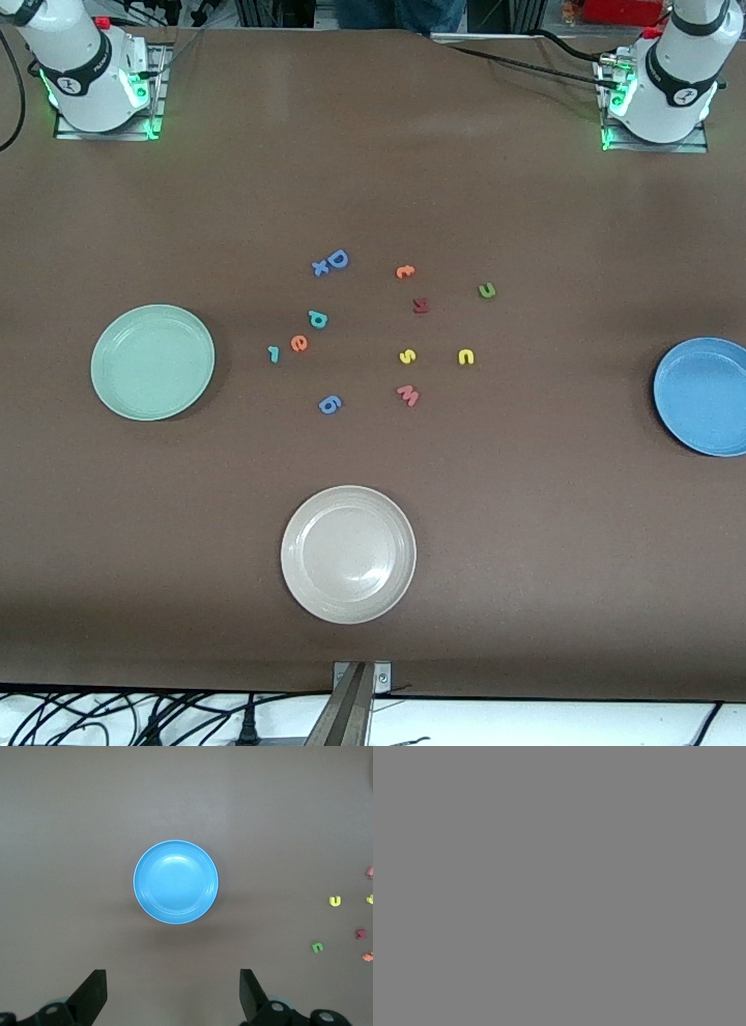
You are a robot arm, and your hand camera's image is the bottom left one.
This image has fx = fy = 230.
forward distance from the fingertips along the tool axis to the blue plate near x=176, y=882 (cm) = 38
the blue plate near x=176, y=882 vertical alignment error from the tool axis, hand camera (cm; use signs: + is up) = 4
